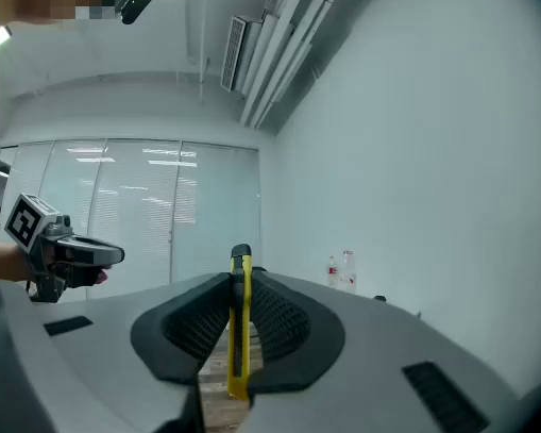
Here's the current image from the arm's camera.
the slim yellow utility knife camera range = 0.10 m
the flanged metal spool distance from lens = no flanged metal spool visible
